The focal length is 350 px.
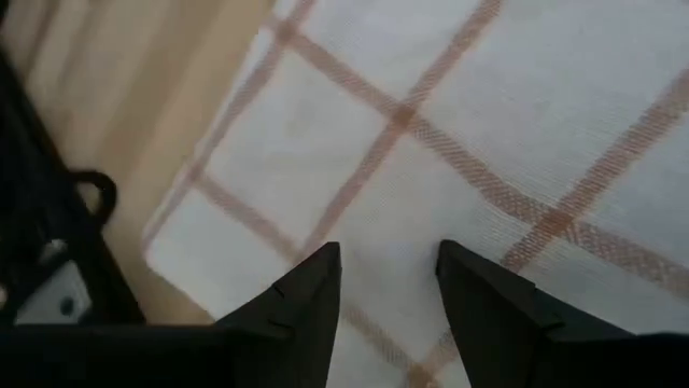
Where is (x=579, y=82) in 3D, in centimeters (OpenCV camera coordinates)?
(6.4, -3.2, 9.5)

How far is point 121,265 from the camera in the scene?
0.636 feet

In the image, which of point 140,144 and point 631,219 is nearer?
point 631,219

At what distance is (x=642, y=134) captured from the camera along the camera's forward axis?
8.8cm

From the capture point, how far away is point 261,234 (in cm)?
14.7

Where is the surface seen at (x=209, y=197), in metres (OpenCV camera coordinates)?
(-0.065, 0.000, 0.164)

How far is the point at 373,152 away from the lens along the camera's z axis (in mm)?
125

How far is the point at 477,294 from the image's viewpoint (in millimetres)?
76

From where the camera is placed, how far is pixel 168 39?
19.0 cm

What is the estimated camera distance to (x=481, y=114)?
0.107m

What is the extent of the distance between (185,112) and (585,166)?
0.173 metres

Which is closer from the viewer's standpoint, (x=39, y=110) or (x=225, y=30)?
(x=225, y=30)

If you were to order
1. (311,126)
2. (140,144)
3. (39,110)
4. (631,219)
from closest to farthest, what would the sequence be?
(631,219)
(311,126)
(140,144)
(39,110)

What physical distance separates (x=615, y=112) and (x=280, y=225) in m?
0.116

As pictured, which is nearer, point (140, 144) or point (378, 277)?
point (378, 277)

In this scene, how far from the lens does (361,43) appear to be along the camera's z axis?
130mm

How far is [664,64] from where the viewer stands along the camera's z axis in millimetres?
87

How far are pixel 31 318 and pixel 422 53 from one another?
0.748 ft

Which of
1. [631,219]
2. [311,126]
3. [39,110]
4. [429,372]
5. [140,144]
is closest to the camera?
[631,219]

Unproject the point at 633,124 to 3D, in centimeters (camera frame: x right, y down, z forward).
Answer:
(7.4, -1.9, 8.9)

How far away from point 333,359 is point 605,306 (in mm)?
86

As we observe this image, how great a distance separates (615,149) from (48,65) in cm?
35.5

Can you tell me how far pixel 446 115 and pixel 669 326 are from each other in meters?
0.079
